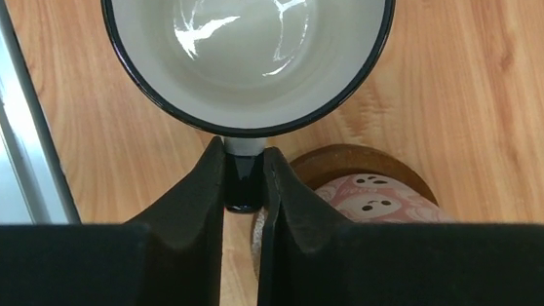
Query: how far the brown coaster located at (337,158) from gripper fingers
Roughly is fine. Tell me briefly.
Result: About 93 mm.
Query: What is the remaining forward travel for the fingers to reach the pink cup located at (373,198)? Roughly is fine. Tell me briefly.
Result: 5 mm ahead.
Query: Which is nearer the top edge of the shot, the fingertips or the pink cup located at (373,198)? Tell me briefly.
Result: The fingertips are closer to the top edge than the pink cup located at (373,198).
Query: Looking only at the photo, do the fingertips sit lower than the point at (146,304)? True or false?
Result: False.
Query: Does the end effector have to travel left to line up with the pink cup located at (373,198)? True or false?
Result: False
